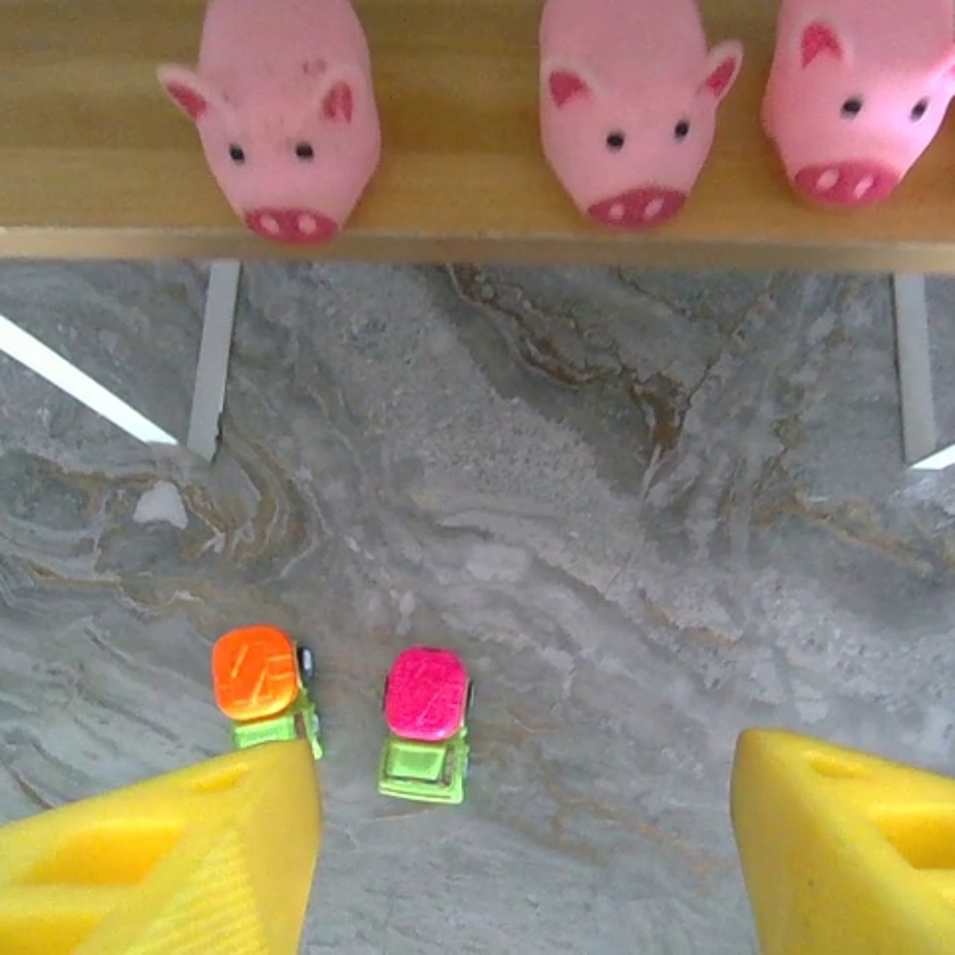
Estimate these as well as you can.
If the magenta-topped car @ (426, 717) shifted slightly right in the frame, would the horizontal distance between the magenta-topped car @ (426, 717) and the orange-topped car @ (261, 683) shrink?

no

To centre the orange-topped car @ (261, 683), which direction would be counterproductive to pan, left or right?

right

